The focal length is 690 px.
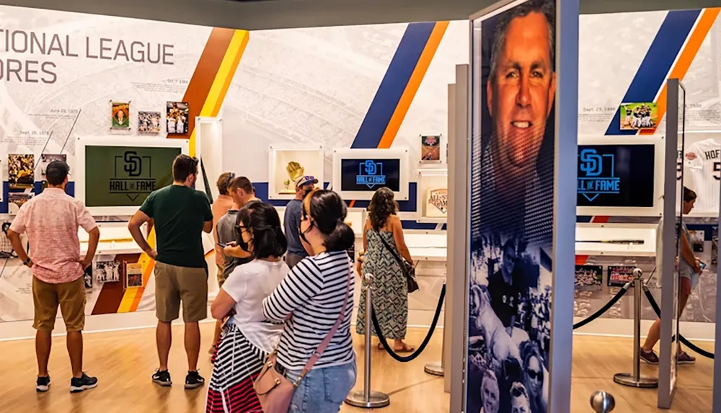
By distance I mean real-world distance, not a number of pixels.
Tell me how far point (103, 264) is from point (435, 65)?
4.02 metres

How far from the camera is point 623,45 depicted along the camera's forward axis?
6.98 meters

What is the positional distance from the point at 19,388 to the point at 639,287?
467cm

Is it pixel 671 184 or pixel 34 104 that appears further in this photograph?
pixel 34 104

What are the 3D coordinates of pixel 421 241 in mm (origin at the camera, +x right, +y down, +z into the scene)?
(654, 379, 7434)

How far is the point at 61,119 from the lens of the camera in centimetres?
682

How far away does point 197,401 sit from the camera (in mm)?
4699

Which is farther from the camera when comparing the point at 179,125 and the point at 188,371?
the point at 179,125

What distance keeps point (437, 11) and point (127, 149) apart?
12.0 feet

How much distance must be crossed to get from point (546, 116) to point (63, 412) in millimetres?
3709

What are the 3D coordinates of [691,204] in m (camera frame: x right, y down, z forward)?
(2.78, -0.02, 5.82)

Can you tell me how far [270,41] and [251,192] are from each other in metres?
2.84

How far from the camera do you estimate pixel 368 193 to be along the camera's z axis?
7473 mm

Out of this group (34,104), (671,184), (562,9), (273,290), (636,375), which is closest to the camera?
(562,9)

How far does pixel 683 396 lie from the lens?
5.09 metres

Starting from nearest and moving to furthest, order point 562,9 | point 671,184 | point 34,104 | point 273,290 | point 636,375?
point 562,9, point 273,290, point 671,184, point 636,375, point 34,104

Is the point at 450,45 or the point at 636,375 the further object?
the point at 450,45

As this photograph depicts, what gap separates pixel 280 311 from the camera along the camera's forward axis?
2.67 metres

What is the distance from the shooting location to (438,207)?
7375 mm

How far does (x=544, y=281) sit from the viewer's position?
7.57ft

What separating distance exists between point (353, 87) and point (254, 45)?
4.00ft

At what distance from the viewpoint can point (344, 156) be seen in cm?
752

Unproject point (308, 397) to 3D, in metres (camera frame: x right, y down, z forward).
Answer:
(-0.20, 0.75, 2.72)
